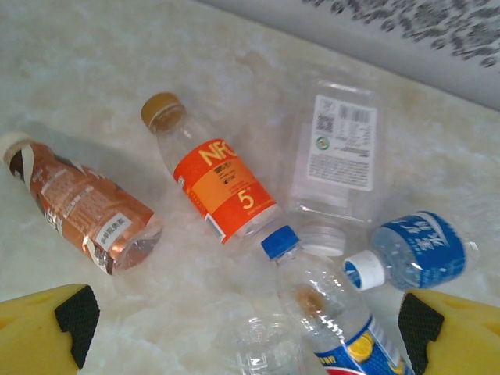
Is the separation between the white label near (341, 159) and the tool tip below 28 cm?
Yep
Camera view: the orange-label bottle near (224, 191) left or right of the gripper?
left
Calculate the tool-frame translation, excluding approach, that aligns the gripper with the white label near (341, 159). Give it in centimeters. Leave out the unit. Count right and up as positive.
(8.4, -2.4)
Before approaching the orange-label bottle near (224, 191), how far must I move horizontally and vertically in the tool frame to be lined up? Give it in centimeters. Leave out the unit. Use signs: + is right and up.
(-1.8, -3.6)
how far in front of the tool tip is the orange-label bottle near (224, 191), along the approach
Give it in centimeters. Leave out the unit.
14.9
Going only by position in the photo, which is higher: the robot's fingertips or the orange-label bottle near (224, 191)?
The orange-label bottle near (224, 191)
